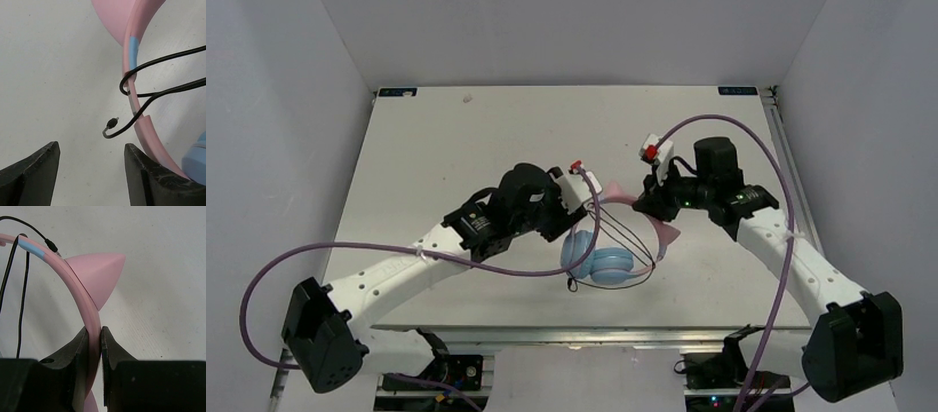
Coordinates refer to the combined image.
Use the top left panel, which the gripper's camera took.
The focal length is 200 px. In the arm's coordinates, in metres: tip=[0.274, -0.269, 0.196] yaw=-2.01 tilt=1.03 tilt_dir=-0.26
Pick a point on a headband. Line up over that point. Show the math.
Headband: at (145, 123)
Spot straight below the gripper: (127, 148)
Offset right in the image ≈ 0.041 m
Offset up in the image ≈ 0.013 m
Image right, in the arm's axes = (cos(yaw), sin(yaw)) = (cos(-2.01), sin(-2.01)) = (-0.425, -0.905)
Image up, in the arm's axes = (-sin(yaw), cos(yaw)) = (0.905, -0.425)
Move = offset right * image right + offset up * image up = 0.041 * (-0.425, -0.905) + 0.013 * (0.905, -0.425) = (-0.006, -0.043) m
Target = tip + move = (0.274, -0.269) + (-0.006, -0.043) = (0.268, -0.312) m
Distance to move = sqrt((-0.006)^2 + (-0.043)^2) = 0.043 m
Lined up before moving (within 0.02 m)? 0.043 >= 0.02, so no
